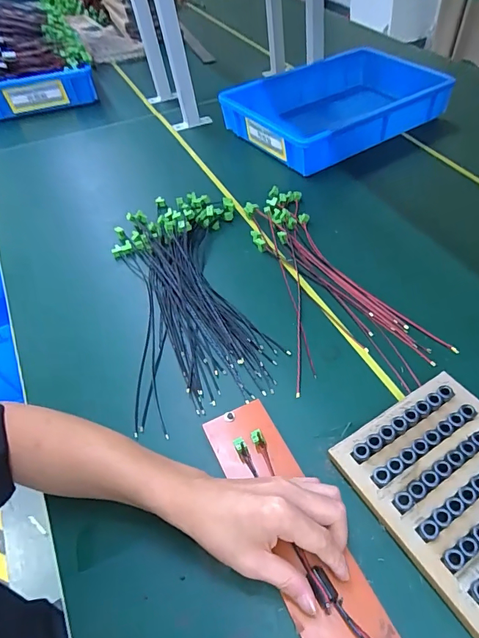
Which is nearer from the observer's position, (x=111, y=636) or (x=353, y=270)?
(x=111, y=636)

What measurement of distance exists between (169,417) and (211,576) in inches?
7.22

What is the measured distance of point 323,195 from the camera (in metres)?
0.758

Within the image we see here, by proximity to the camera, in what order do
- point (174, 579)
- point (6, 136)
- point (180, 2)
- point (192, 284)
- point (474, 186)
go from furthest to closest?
point (180, 2), point (6, 136), point (474, 186), point (192, 284), point (174, 579)

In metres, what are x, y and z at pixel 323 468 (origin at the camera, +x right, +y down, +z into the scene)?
(0.095, 0.165, 0.415)

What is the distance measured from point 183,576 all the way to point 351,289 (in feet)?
1.401

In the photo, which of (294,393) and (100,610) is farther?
(294,393)

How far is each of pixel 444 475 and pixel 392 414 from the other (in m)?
0.084

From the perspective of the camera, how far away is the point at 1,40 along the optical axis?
1.065 meters

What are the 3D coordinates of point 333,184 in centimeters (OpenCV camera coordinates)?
(18.5, -24.3, 77.7)

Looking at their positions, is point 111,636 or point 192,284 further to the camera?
point 192,284

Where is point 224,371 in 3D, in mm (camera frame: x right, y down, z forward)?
(-13, 70, 520)

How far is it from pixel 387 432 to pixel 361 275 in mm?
337

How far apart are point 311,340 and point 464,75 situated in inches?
40.49

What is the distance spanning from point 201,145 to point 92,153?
0.757 ft

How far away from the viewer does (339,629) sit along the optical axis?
30.1 centimetres

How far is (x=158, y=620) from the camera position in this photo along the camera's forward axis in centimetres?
34.8

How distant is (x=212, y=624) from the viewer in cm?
33.7

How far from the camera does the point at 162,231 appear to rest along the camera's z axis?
0.716m

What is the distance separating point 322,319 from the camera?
569 mm

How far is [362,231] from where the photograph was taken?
682mm

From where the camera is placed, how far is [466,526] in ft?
1.057

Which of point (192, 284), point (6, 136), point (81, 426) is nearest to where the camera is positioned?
point (81, 426)
